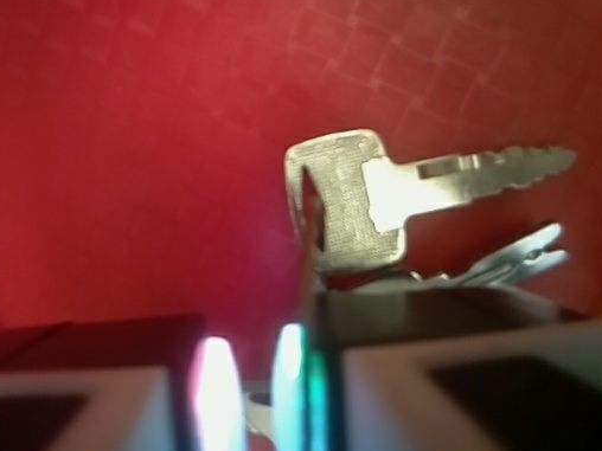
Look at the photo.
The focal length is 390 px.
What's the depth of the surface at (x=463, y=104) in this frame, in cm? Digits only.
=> 6.9
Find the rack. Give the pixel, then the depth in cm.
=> No rack in view.
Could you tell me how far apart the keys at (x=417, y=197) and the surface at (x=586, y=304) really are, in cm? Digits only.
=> 4.0
